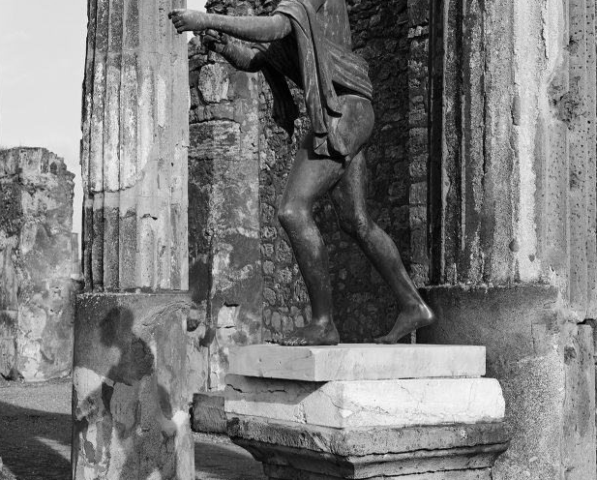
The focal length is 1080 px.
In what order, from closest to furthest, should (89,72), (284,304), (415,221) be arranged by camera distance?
(89,72) → (415,221) → (284,304)

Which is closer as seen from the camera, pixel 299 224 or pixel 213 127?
pixel 299 224

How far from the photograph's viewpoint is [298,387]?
3.37 metres

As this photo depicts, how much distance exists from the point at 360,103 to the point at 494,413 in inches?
51.8

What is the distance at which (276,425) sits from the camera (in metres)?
3.36

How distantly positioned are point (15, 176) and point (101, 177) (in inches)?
480

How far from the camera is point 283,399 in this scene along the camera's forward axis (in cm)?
342

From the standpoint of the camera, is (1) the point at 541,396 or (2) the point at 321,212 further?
(2) the point at 321,212

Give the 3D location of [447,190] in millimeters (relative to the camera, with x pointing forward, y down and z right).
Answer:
(4080, -184, 546)

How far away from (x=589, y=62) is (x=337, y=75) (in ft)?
3.09

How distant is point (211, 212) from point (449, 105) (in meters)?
8.93

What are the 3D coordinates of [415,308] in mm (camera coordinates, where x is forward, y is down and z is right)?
(3987, 247, 420)

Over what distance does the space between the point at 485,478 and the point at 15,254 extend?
14784 mm

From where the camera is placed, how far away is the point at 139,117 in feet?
20.1

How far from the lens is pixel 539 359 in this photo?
3.84 metres

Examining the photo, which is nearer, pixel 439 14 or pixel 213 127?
pixel 439 14

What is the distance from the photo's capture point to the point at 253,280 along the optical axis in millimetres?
13013

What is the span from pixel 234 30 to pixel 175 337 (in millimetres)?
2403

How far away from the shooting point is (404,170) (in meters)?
10.9

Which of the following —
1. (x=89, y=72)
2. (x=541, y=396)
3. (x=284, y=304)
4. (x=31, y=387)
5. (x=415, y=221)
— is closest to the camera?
(x=541, y=396)

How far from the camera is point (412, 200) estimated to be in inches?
410

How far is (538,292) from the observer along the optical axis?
3.88m

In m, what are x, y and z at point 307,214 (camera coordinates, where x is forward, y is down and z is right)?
(4.17, -0.10, 0.03)
